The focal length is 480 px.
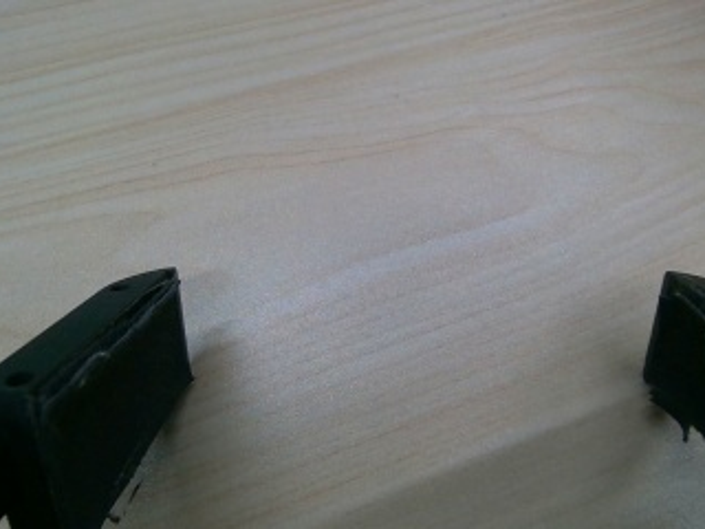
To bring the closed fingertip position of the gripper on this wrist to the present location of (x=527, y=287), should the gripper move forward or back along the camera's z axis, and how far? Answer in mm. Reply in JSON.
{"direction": "forward", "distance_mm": 24}

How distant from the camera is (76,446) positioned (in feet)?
0.22

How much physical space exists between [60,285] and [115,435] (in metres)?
0.08

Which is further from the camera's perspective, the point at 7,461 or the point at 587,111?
the point at 587,111

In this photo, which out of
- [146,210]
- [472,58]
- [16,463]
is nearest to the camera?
[16,463]

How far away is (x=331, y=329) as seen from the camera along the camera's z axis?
0.13m

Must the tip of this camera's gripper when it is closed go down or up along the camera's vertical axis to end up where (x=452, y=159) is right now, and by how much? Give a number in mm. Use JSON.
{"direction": "up", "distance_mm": 41}

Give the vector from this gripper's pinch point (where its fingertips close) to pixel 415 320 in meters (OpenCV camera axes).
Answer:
(0.003, 0.008, 0.020)

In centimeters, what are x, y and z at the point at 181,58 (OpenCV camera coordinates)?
(-6.0, -7.3, 17.2)

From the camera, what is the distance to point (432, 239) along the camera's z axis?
14.3 centimetres

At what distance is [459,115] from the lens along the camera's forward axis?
0.16 meters

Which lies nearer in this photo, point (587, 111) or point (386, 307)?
point (386, 307)

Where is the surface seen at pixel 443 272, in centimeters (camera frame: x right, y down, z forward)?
(2.7, 0.2, 13.9)

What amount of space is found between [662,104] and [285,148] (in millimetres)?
132

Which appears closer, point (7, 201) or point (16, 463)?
point (16, 463)

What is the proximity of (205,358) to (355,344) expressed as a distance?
4.0cm

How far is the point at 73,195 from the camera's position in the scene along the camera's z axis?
0.15 meters

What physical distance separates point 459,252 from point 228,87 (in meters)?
0.10

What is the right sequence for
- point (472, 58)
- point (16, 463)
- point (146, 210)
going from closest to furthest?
point (16, 463)
point (146, 210)
point (472, 58)

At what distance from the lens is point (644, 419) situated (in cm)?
11.0

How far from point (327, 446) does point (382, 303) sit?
0.04 meters

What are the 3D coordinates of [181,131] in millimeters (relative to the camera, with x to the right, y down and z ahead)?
(-56, -44, 160)

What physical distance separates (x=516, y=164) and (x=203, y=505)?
5.22 inches

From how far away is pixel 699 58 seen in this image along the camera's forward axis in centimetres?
17.0

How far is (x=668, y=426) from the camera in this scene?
0.330ft

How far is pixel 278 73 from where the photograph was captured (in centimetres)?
16.9

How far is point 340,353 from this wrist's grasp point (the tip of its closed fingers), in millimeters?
30
